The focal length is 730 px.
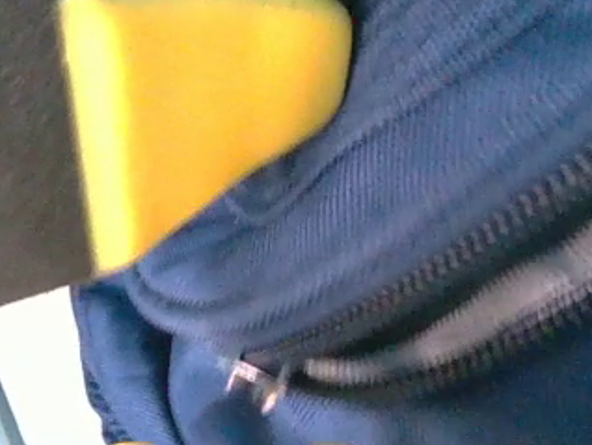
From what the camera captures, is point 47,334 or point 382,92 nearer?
point 382,92

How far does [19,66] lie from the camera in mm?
67

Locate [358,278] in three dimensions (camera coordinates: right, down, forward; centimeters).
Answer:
(0.8, 0.7, 9.5)

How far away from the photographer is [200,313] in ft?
0.362

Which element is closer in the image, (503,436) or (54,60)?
(54,60)

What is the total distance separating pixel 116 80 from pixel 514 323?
2.29 inches

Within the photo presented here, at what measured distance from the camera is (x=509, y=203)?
0.085 metres

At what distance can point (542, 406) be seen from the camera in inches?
3.90

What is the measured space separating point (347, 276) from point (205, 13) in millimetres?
39

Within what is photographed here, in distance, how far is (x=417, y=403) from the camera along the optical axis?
0.106m

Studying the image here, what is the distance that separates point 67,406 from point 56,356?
0.097 feet

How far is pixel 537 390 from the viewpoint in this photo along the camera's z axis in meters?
0.099

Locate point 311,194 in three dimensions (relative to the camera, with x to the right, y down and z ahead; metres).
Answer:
(0.002, -0.004, 0.100)

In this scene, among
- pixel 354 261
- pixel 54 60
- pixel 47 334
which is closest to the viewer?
pixel 54 60

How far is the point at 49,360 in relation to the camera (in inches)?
14.33

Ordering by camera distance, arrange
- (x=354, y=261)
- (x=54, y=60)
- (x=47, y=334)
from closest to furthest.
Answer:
1. (x=54, y=60)
2. (x=354, y=261)
3. (x=47, y=334)

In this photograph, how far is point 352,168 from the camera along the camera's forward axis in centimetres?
9.6

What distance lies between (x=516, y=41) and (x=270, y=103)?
1.14 inches

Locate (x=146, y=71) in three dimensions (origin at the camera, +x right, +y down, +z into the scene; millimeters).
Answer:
(-15, -15, 72)

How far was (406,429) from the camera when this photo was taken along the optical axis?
10.8 centimetres

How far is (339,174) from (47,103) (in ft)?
0.133

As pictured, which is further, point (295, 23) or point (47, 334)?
point (47, 334)
